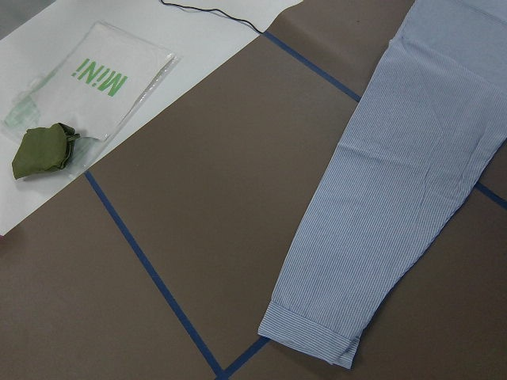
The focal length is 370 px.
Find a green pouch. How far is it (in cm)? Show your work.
Position in the image: (46, 148)
Edge pixels: (15, 155), (74, 143)
Apparent size = √((74 − 15)² + (155 − 143)²) = 60 px
Physical size ≈ 12.6 cm
Depth = focal length × physical size ÷ apparent size = 370 × 12.6 ÷ 60 = 77.7 cm
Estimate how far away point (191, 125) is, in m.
0.618
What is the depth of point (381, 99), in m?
0.560
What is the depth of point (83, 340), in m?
0.501
